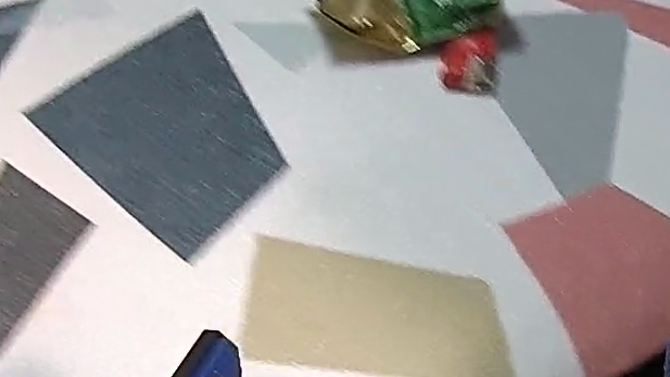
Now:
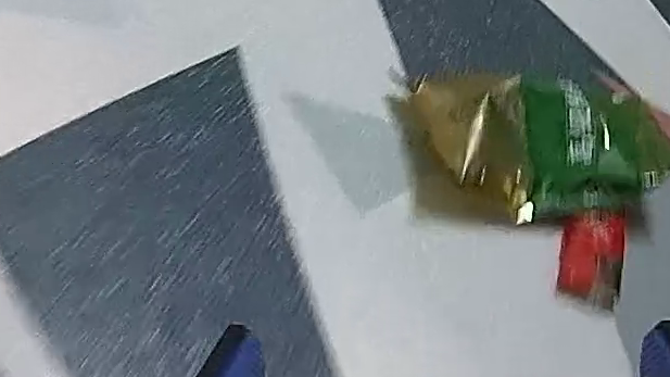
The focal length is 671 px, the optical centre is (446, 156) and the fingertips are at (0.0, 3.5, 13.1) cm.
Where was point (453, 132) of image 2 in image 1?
[344, 5]
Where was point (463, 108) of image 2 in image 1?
out of view
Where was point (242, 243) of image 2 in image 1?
[212, 102]
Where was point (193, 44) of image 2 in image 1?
[167, 13]
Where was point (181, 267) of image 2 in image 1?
[174, 121]
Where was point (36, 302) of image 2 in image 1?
[78, 157]
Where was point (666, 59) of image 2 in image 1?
out of view
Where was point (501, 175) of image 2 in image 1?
[385, 24]
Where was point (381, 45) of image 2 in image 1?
out of view
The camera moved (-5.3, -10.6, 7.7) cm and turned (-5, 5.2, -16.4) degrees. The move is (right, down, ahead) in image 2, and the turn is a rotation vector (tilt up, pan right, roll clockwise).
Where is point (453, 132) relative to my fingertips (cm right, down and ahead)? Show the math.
Match in image 1: (344, 5)
Lens distortion: small
Without the rotation = (344, 5) rotated by (5, -5.2, 16.4) degrees = (336, -93)
Parallax in y = -93 - 132 = -225 px
Pixels from centre = -93 - 156 = -249 px
Depth = (focal length · move down - pixels from centre · move ahead) / parallax = (671 · (-10.6) - (-249) · 7.7) / (-225) = (-7112.6 - (-1917.3)) / (-225) = -5195.3 / (-225) = 23.1 cm
Right of the camera = (x - centre x) · depth / focal length = (453 - 446) · 23.1 / 671 = 0.2 cm
Down from the camera = (y - centre y) · depth / focal length = (132 - 156) · 23.1 / 671 = -0.8 cm
Offset = (right, down, depth) - fingertips = (0.2, -0.8, 23.1) - (0.0, 3.5, 13.1) = (0.2, -4.3, 10.0) cm
Is that point where the fingertips would close? no
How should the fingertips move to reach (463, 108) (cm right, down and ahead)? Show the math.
Match in image 1: out of view, so can't triangulate
Depth ≈ 23.5 cm
Right of the camera = (x - centre x) · depth / focal length = (463 - 446) · 23.5 / 671 = 0.6 cm
Down from the camera = (y - centre y) · depth / focal length = (108 - 156) · 23.5 / 671 = -1.7 cm
Offset = (right, down, depth) - fingertips = (0.6, -1.7, 23.5) - (0.0, 3.5, 13.1) = (0.6, -5.2, 10.4) cm
Is that point where the fingertips would close? no
